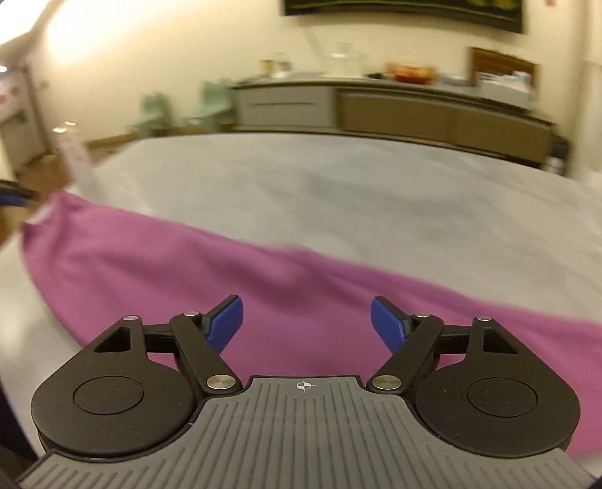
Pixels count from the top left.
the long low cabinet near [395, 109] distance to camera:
128.7cm
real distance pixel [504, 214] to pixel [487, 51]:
155.1cm
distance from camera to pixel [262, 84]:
148.5cm
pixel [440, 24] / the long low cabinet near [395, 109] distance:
71.9cm
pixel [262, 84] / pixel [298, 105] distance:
26.7cm
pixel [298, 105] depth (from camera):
150.0cm
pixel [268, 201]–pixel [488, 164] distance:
44.0cm
